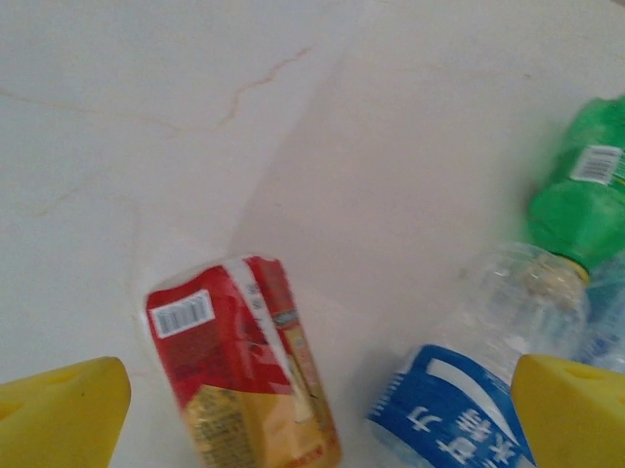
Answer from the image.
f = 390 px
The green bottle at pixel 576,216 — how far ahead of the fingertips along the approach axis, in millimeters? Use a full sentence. To be level with the green bottle at pixel 576,216, the gripper must still advance 134 mm.
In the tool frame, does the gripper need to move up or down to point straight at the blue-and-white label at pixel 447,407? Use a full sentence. In the tool frame, pointing straight at the blue-and-white label at pixel 447,407 requires the gripper to move down.
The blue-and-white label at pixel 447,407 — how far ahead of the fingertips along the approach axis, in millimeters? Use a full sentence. To be level with the blue-and-white label at pixel 447,407, the gripper must still advance 40 mm.
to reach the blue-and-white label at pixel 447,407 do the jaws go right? yes
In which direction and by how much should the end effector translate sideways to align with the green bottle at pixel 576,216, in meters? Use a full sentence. The off-center distance of the green bottle at pixel 576,216 from the gripper centerline is 0.150 m to the right.
